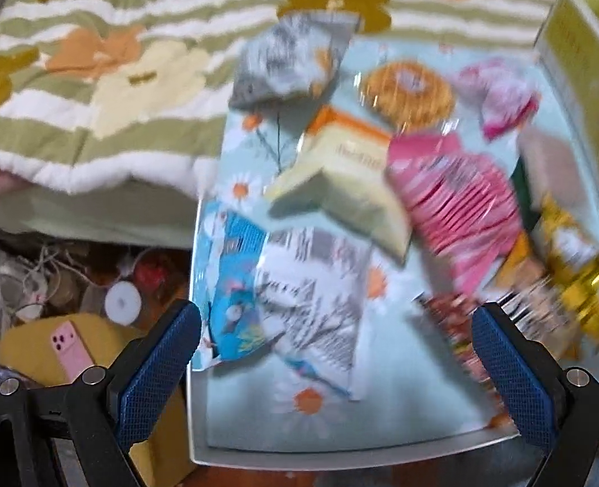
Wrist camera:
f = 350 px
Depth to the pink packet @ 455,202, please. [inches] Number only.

8.5

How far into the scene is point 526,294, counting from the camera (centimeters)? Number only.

18.3

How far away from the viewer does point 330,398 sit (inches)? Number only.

9.2

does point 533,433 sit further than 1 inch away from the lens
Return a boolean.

true

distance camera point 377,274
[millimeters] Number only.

266

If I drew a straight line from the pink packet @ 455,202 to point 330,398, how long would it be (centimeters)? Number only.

16.4

